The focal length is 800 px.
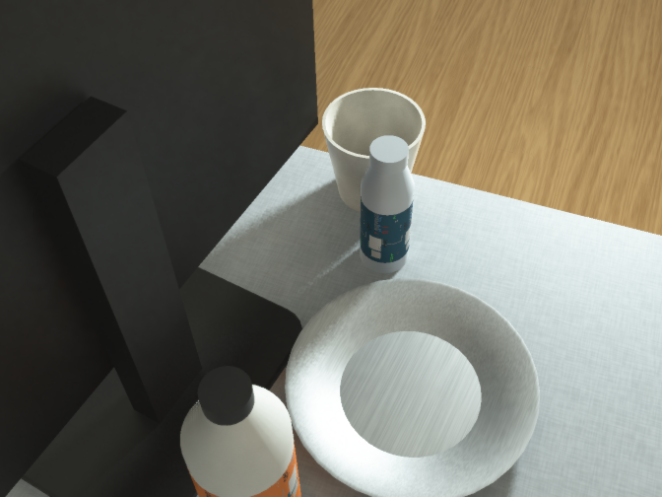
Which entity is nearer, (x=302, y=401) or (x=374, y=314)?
(x=302, y=401)

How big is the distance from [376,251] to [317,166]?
0.145 m

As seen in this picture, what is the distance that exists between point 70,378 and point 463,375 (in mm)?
297

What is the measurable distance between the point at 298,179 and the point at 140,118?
30.5cm

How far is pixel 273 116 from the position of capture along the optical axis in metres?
0.638

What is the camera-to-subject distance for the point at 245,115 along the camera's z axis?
0.598 m

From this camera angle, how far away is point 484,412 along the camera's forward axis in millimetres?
613

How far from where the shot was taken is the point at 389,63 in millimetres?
2261

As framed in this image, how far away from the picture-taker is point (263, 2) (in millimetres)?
558

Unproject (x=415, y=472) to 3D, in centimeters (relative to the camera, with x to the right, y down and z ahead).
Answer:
(6.1, 16.2, 57.9)

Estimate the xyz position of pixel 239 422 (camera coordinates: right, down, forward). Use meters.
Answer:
(-0.051, 0.097, 0.446)

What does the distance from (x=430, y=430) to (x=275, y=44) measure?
0.312 meters

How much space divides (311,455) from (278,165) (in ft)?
0.803

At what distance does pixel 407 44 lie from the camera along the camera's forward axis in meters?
2.313

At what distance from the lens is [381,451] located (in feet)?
1.957

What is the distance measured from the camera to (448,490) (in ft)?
1.843

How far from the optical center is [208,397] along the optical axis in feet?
1.431

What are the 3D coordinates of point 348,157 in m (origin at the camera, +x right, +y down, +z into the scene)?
(0.015, -0.078, 0.681)

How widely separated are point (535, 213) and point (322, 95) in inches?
59.25
